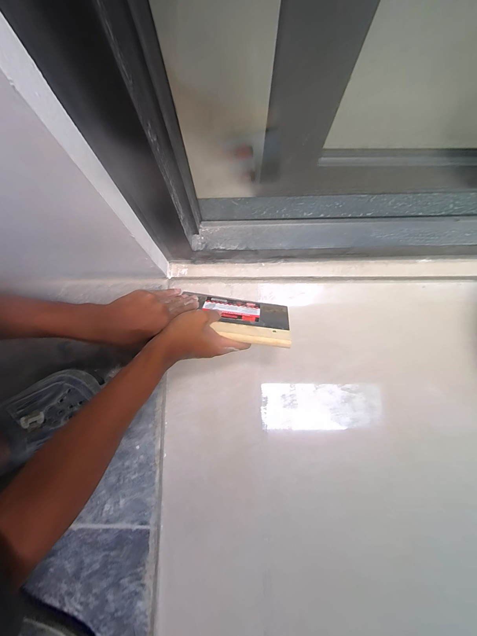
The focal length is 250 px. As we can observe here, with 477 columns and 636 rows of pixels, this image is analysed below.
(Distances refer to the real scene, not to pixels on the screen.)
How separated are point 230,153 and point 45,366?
514mm

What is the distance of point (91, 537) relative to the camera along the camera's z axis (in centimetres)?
39.0

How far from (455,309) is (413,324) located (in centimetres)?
8.4

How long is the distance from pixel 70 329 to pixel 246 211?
12.63 inches

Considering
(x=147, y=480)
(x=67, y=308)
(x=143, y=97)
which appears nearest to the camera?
(x=143, y=97)

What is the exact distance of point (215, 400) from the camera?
44.5 cm

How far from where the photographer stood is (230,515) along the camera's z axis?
1.371 feet

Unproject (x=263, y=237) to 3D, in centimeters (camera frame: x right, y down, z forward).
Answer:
(4.2, -13.6, 42.7)

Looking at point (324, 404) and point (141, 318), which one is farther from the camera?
point (324, 404)

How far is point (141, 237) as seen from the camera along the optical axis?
334 mm

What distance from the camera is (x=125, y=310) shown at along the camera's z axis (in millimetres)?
347

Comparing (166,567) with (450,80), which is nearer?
(166,567)

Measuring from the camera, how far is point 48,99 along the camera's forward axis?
17.2 centimetres

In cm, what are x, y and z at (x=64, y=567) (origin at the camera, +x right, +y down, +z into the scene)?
(-26.4, 37.8, 38.4)

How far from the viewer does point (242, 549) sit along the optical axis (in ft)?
1.326

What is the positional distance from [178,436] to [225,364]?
145mm

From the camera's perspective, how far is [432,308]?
1.549ft

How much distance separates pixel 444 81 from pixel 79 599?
3.740 feet

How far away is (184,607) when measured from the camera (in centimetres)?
39.9

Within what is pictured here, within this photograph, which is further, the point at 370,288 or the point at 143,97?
the point at 370,288

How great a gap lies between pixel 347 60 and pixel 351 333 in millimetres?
500

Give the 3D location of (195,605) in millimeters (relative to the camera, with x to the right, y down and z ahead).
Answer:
(-69, 454, 401)

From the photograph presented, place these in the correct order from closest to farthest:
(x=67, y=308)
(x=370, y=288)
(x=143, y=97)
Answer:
(x=143, y=97) → (x=67, y=308) → (x=370, y=288)
